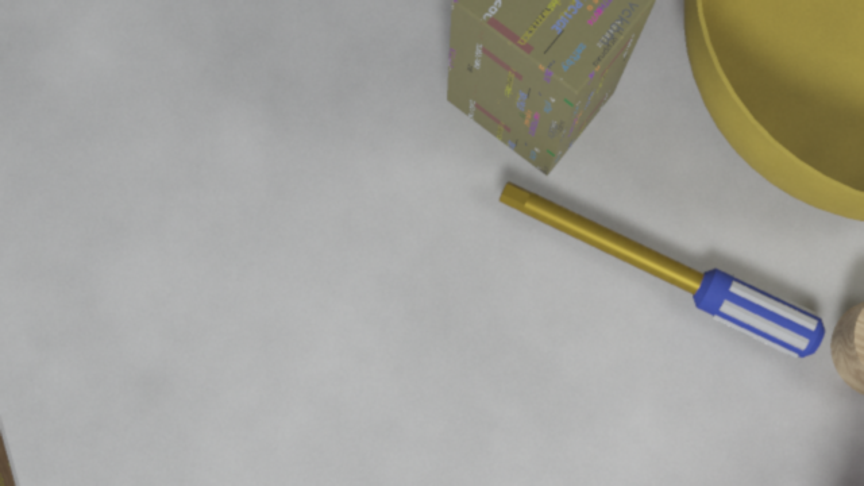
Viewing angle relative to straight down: 12 degrees
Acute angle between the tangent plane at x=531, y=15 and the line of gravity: 90 degrees
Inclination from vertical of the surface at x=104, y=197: 90 degrees
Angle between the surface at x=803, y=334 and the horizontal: 7 degrees
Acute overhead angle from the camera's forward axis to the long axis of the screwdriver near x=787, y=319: 65 degrees
